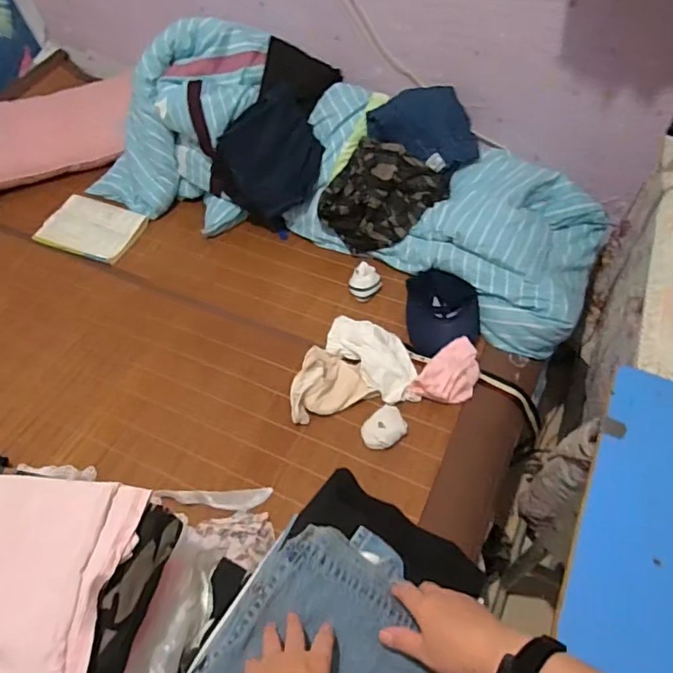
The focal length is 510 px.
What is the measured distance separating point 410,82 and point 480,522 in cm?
117.7

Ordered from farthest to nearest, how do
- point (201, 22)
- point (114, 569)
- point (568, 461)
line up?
point (201, 22)
point (568, 461)
point (114, 569)

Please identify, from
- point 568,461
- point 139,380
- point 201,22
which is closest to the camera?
point 568,461

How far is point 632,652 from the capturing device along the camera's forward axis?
80.5cm

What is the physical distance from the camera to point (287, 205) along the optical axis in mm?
1400

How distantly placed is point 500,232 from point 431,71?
54.2 cm

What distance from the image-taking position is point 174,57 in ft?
4.49

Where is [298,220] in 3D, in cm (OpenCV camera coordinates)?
(-10.6, -32.1, 141.1)

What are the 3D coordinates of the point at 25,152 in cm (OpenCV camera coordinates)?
(-94.6, -56.0, 155.4)

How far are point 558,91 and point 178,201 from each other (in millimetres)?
1077

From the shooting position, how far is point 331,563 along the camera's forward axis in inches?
22.05

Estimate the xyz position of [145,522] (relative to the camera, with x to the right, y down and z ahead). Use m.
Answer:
(-0.263, 0.257, 0.705)

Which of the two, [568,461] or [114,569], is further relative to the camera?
[568,461]

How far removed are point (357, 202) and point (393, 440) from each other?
62.2cm

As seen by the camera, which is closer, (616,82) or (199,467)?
(199,467)

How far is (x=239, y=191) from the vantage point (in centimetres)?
140.4

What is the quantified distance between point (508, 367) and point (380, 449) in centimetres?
35.7

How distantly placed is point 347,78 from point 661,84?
2.678ft

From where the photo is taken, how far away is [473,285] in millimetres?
1210

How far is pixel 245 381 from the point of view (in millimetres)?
1128

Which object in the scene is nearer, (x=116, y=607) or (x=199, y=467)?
(x=116, y=607)

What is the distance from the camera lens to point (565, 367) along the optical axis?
156.2 centimetres

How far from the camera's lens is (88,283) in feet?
4.45
